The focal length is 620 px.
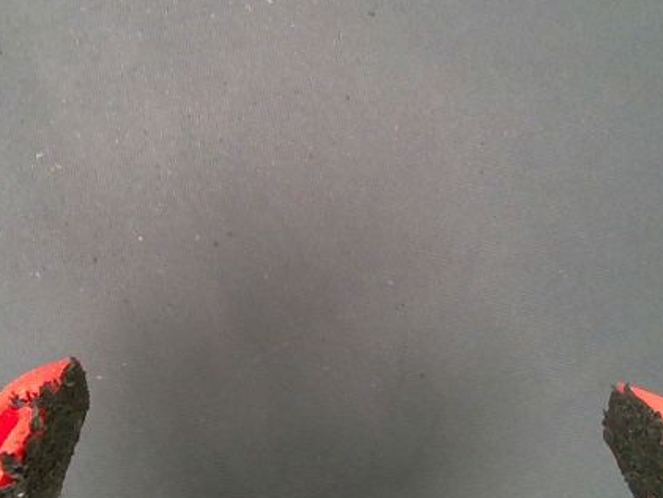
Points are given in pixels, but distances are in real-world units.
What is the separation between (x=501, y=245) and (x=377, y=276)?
43mm

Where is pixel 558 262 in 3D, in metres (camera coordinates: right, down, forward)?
(0.074, 0.004, 0.206)

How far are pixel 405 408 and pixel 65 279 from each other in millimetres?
111

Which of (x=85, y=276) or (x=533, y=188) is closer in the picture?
(x=85, y=276)

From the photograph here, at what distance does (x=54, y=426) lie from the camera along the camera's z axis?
0.086 metres

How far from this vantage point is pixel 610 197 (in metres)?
0.209

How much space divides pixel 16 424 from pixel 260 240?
4.31 inches

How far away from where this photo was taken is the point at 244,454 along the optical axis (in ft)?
0.608

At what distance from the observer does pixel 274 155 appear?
182 mm

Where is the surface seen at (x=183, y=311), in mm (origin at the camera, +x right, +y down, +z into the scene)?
(-44, 18, 178)

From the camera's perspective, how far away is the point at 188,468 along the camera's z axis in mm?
181

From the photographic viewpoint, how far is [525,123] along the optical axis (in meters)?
0.200

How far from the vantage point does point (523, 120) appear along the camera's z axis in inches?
7.87

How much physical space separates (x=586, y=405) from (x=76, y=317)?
16.7 centimetres

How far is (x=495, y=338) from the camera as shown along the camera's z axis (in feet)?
0.664

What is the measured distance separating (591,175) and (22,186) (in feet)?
0.580

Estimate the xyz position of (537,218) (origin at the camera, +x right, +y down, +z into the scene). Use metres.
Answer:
(0.067, -0.010, 0.203)

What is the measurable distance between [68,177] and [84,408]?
0.092m

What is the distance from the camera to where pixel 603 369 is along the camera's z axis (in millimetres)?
212

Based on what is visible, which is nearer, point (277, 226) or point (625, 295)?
point (277, 226)

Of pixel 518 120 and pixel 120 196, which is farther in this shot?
pixel 518 120
